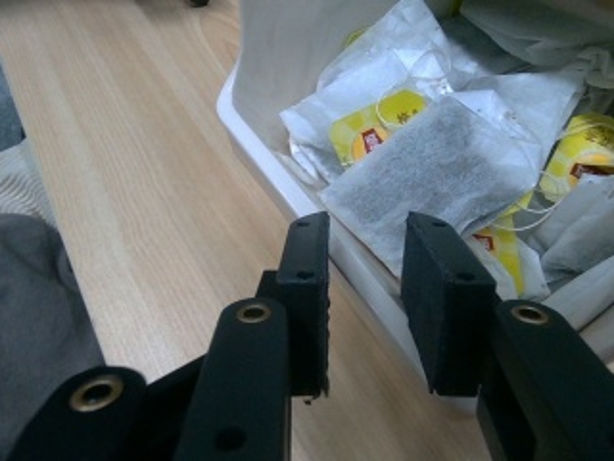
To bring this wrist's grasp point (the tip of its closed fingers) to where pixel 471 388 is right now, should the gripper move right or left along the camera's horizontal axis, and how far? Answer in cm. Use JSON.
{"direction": "right", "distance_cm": 1.7}

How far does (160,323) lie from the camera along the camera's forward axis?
164mm

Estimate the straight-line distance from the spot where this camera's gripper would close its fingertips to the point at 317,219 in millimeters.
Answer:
22

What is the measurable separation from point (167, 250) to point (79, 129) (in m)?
0.10

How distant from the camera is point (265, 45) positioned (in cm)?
14.3

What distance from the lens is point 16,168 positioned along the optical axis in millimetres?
244

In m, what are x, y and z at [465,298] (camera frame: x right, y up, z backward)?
(0.027, -0.012, -0.071)

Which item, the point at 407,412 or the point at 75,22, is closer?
the point at 407,412

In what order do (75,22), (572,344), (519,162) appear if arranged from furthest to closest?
1. (75,22)
2. (519,162)
3. (572,344)

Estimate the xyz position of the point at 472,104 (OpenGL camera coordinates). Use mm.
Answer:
(48, 36, -117)

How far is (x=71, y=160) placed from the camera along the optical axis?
214 millimetres

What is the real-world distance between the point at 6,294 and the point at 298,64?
0.17m

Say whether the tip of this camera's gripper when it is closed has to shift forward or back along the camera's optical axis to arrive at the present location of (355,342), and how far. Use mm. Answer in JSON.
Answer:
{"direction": "forward", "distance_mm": 43}

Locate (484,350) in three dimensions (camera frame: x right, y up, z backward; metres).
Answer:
(0.032, -0.022, -0.073)

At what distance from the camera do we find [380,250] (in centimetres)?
11.3

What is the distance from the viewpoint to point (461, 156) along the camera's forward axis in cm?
11.3

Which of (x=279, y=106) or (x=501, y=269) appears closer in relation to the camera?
(x=501, y=269)

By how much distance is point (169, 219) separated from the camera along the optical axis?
19.0 centimetres

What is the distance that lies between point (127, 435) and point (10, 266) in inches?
7.88

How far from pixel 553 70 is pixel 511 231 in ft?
0.20

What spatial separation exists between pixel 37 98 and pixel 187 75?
8.4cm

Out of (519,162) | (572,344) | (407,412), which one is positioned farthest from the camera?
(407,412)

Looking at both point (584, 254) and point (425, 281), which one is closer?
point (425, 281)

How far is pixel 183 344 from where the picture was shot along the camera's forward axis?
0.16 meters

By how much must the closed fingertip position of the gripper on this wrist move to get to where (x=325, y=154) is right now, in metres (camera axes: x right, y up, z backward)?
(-0.008, 0.032, -0.030)

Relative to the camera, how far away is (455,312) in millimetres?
71

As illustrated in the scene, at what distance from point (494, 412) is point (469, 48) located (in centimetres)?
14.5
